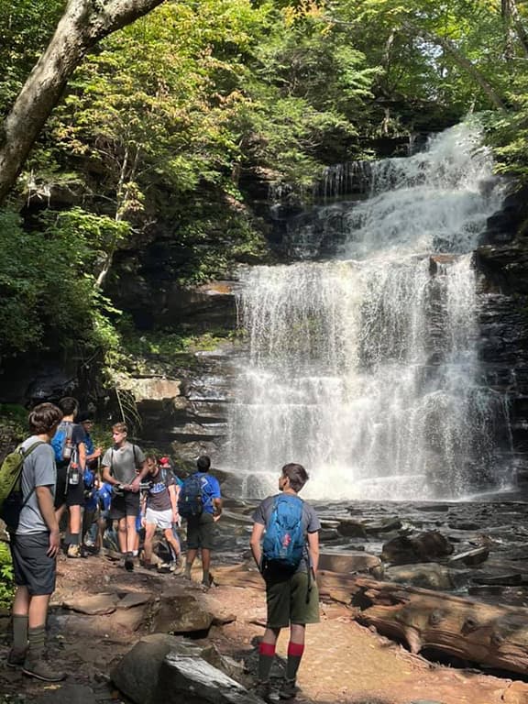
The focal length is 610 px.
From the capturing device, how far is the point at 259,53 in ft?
90.2

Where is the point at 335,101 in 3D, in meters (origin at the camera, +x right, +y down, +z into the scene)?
(3.33, -11.76, 28.48)

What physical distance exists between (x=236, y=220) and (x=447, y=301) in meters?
9.97

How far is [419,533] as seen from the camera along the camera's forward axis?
1100cm

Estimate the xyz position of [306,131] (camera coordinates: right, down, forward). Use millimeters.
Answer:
(1874, -9695, 26703)

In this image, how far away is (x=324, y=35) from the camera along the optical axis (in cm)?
2575

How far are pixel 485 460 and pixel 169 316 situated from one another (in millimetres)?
12267

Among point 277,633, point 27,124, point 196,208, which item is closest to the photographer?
point 27,124

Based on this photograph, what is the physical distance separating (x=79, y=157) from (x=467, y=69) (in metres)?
14.9

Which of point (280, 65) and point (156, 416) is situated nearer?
point (156, 416)

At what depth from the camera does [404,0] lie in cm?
2317

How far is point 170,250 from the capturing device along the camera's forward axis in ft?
78.3

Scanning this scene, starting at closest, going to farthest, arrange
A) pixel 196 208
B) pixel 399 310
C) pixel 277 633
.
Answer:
pixel 277 633 → pixel 399 310 → pixel 196 208

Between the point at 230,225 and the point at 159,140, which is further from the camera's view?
the point at 230,225

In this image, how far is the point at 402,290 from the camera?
69.4 ft

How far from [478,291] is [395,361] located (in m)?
3.68

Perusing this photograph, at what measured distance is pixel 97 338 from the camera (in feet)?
53.8

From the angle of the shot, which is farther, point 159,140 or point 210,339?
point 210,339

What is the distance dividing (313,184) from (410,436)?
47.0 ft

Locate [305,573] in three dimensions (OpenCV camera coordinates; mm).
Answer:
(318, 1689, 4633)

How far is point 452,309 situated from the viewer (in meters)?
20.6

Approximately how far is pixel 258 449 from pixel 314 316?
559cm

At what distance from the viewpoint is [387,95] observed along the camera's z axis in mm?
32062
